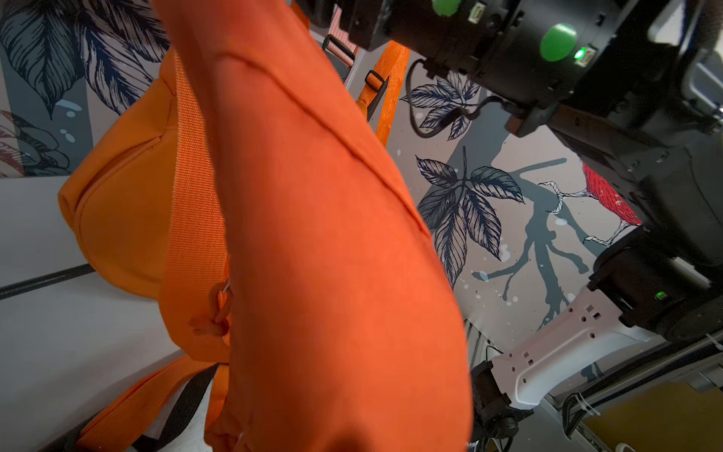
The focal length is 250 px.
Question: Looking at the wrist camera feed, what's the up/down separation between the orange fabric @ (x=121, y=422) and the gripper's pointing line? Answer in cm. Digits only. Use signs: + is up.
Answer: -19.6

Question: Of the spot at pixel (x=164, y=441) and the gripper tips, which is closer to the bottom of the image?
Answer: the spot at pixel (x=164, y=441)

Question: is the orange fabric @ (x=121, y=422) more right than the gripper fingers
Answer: no

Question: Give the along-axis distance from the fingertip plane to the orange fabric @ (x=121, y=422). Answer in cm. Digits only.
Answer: 7.9

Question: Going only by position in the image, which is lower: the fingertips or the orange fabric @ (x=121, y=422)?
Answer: the orange fabric @ (x=121, y=422)

